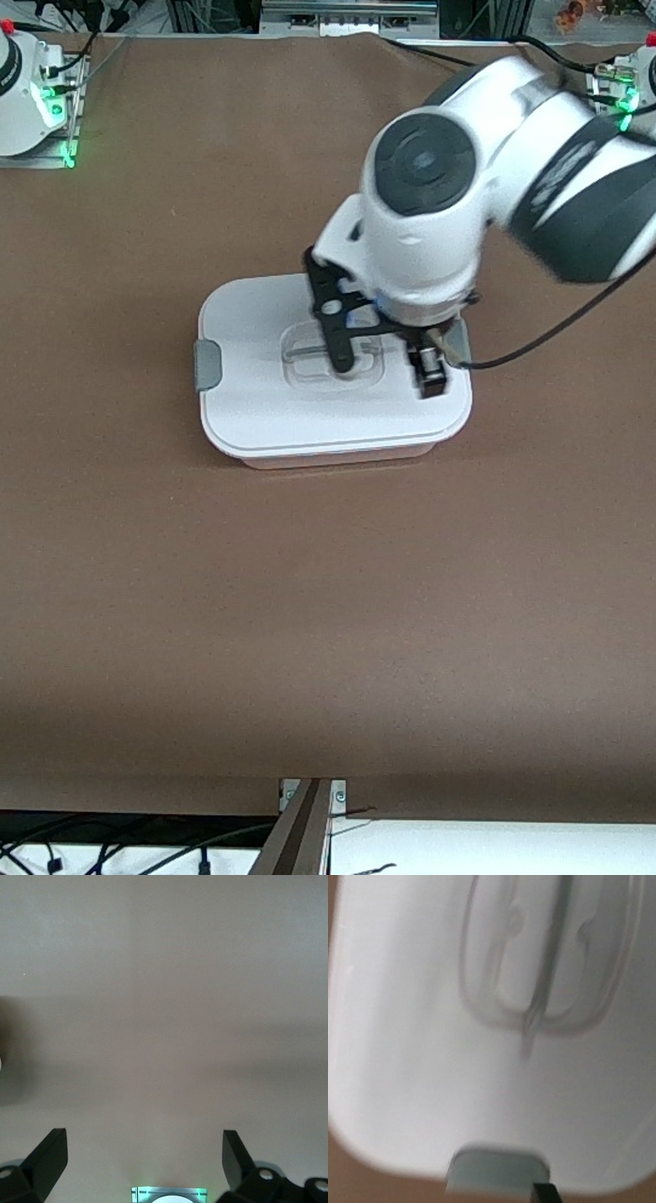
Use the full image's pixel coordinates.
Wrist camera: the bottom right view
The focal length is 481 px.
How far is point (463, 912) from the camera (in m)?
0.274
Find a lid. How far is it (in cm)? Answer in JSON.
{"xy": [562, 1089], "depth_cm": 29.2}
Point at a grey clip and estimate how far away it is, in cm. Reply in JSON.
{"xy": [499, 1168], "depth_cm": 29.6}
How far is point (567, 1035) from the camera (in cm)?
29.1
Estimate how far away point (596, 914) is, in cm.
28.3
